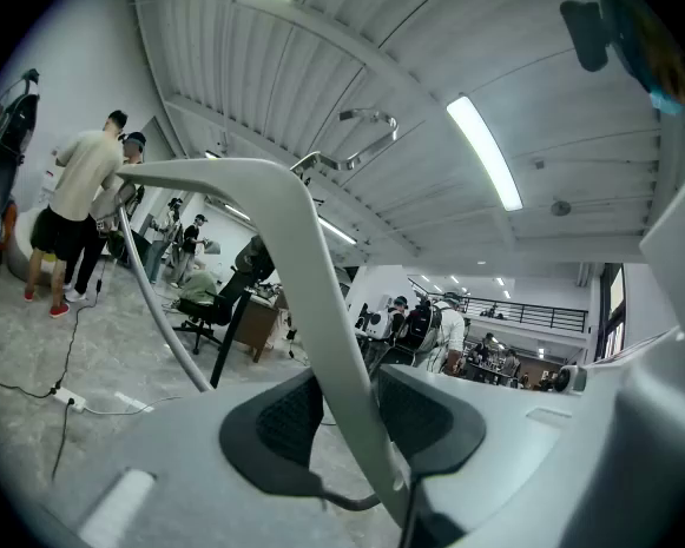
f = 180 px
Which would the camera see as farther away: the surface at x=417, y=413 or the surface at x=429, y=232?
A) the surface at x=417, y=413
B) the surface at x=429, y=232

B)

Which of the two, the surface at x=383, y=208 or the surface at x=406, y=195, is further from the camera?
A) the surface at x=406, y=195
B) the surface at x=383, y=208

B)

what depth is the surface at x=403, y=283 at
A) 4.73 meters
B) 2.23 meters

A)

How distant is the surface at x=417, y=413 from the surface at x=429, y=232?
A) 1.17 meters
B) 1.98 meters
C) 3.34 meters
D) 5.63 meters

C)

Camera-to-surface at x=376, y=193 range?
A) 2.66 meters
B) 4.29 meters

A)

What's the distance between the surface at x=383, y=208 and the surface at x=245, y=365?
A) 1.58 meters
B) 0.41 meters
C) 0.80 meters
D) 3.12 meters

D)

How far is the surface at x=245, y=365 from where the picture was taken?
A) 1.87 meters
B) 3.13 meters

A)

